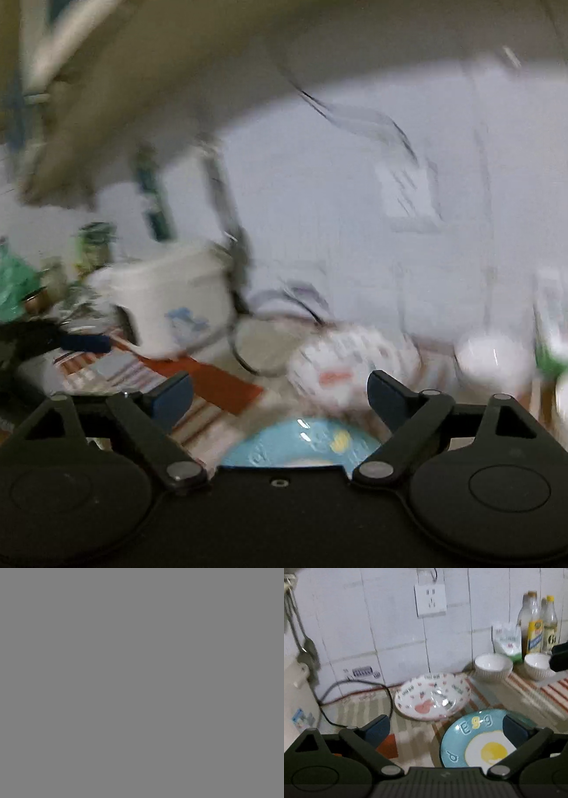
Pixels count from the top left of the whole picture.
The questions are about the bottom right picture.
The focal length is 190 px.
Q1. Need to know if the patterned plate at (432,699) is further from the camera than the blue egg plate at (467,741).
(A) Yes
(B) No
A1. (A) Yes

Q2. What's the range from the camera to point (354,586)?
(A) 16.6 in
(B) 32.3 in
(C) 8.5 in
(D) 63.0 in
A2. (A) 16.6 in

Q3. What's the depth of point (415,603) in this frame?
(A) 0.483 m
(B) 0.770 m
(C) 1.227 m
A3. (A) 0.483 m

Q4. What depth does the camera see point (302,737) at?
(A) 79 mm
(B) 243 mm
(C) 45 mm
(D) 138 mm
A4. (A) 79 mm

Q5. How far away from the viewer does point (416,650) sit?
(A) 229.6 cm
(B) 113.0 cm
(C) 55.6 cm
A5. (C) 55.6 cm

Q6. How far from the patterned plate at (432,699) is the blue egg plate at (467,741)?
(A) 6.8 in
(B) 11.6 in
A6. (A) 6.8 in

